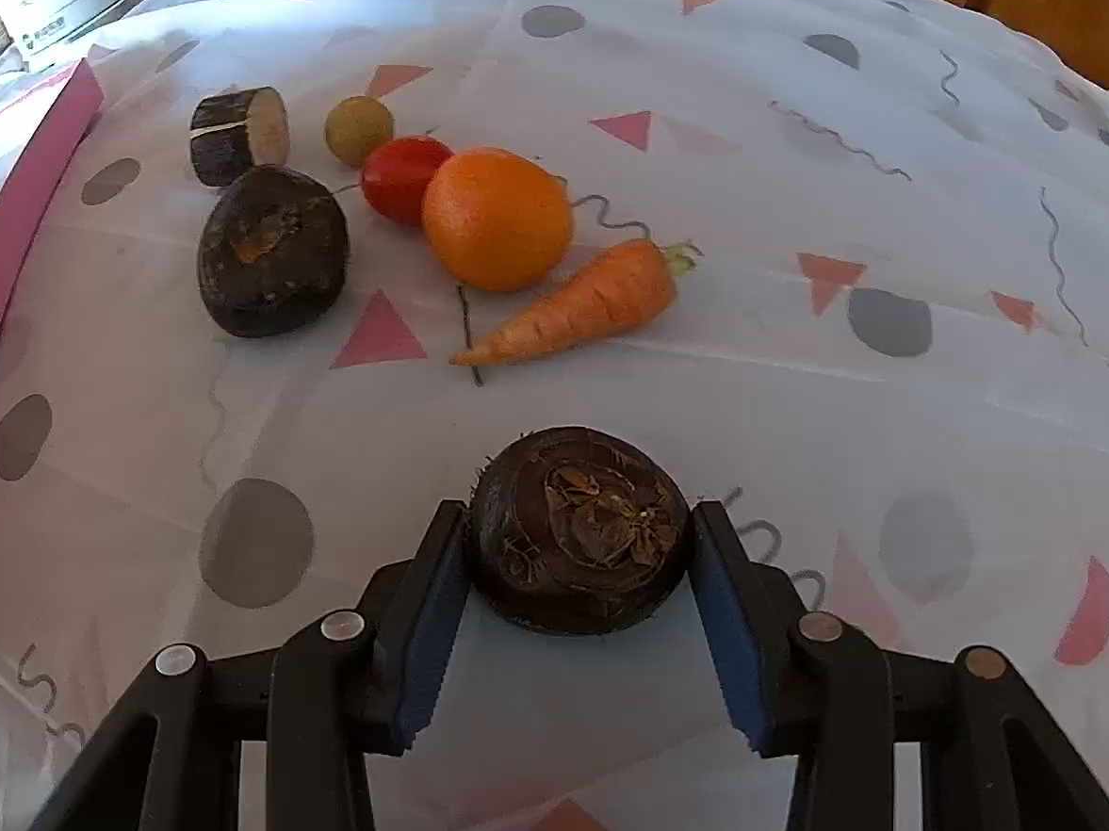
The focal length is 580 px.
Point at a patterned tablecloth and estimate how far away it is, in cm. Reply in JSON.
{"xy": [875, 175], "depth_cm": 20.6}
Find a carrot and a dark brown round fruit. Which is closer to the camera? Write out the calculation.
Carrot: pixel (583, 307), depth ≈ 14.4 cm
Dark brown round fruit: pixel (580, 526), depth ≈ 10.4 cm
Compare the depths: 10.4 < 14.4
Answer: dark brown round fruit
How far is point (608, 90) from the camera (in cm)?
22.1
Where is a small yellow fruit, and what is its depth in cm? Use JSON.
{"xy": [359, 130], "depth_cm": 17.6}
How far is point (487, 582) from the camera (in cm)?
10.6
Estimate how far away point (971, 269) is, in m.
0.182
